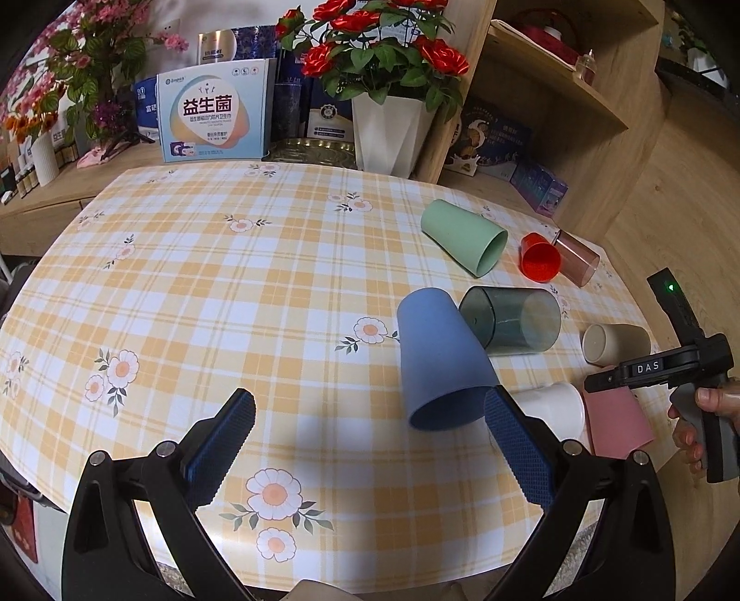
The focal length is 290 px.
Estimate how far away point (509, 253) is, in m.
0.422
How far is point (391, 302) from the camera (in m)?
0.297
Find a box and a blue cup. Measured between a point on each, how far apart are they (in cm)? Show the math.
Box: pixel (543, 191), depth ~ 62.5 cm
Blue cup: pixel (448, 374), depth ~ 17.5 cm
Offset across the image ~ 56.2 cm
Depth offset = 62.5 - 17.5 = 45.0 cm
Total distance = sqrt(offset across the image**2 + depth offset**2) = sqrt(56.2**2 + 45.0**2) = 72.0 cm
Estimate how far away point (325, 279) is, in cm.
30.0
